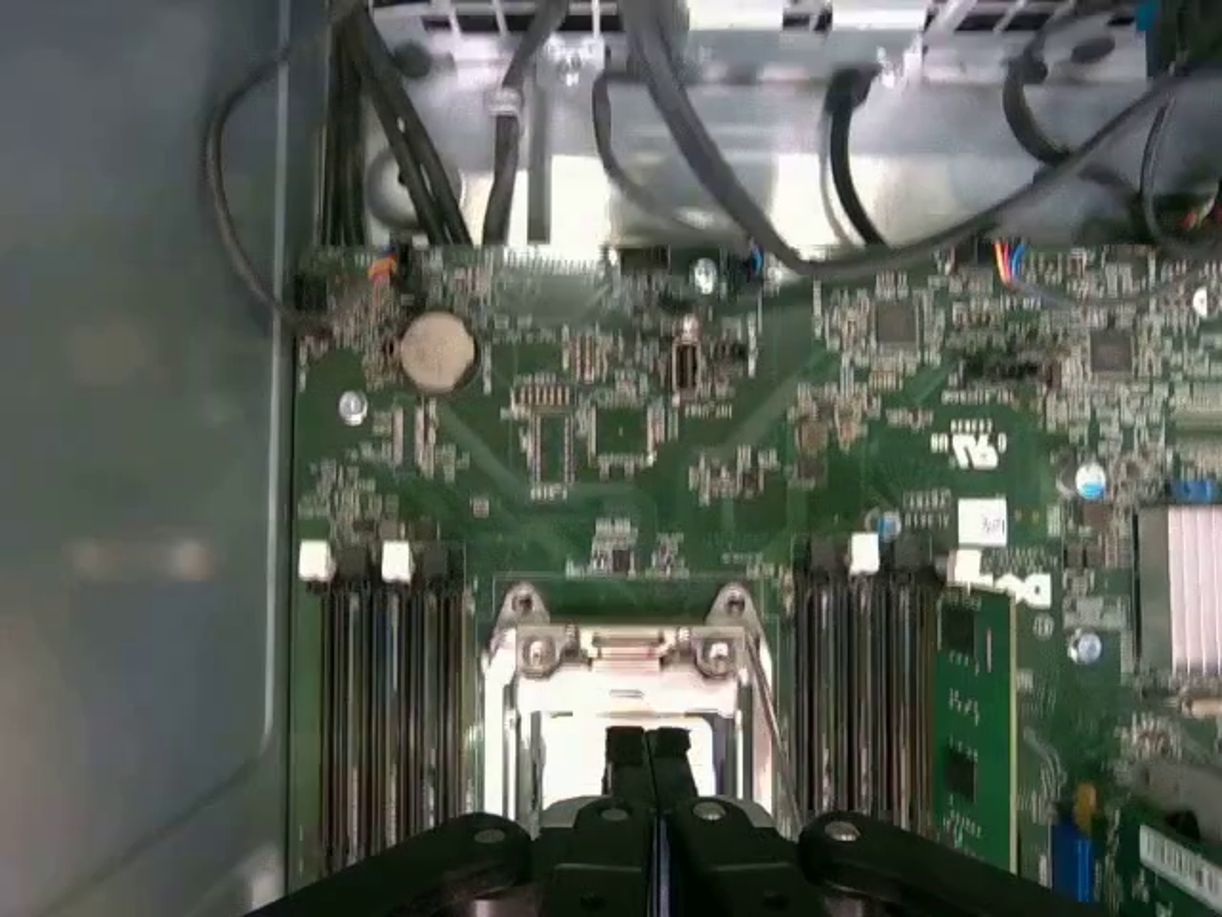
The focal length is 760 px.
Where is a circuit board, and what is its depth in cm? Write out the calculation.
Location: (961, 463)
Endpoints: (300, 580), (1175, 580)
Span in the image = 1175 - 300 = 875 px
Real span ≈ 21.9 cm
Depth = focal length × real span / span in the image = 760 × 21.9 / 875 = 19.0 cm
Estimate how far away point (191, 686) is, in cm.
16.1
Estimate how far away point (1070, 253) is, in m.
0.203
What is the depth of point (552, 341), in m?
0.204
